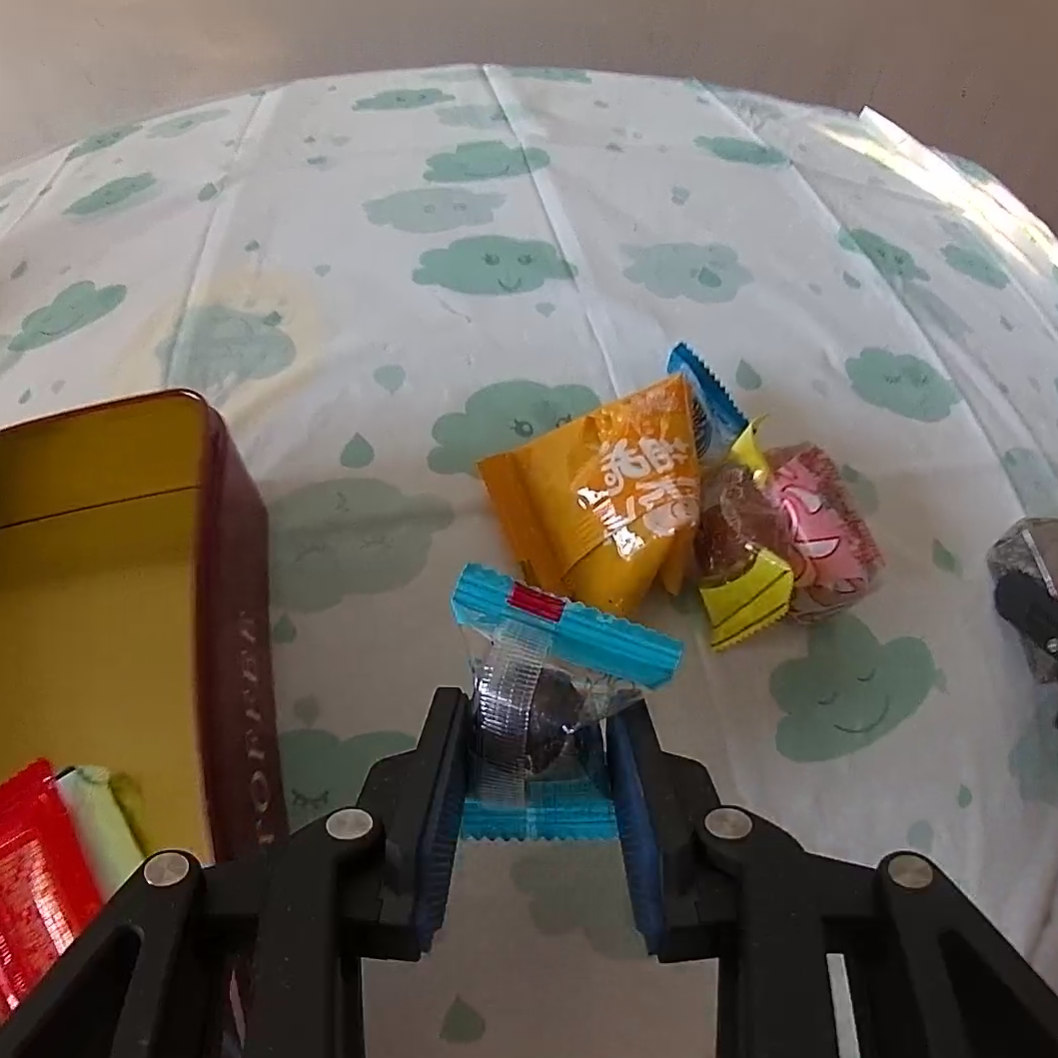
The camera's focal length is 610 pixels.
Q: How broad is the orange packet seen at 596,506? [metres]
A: 0.057m
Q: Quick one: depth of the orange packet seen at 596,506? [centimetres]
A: It's roughly 15.9cm from the lens.
